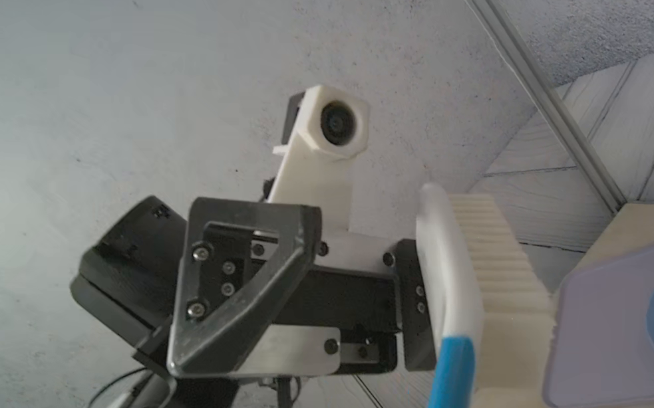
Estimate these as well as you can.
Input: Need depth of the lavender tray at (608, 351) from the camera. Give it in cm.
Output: 53.3
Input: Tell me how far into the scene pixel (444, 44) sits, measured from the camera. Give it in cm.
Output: 73.4
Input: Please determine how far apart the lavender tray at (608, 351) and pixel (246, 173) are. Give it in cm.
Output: 56.9
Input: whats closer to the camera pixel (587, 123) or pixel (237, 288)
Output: pixel (237, 288)
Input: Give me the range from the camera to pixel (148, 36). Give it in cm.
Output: 67.3
